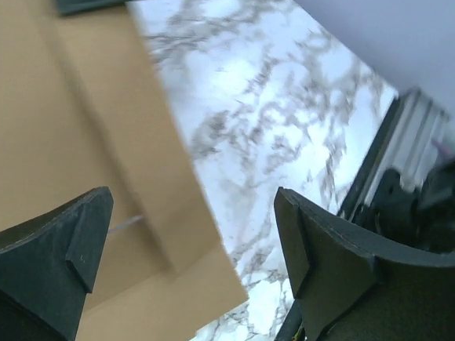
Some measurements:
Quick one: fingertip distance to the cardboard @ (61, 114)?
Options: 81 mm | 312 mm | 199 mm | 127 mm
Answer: 127 mm
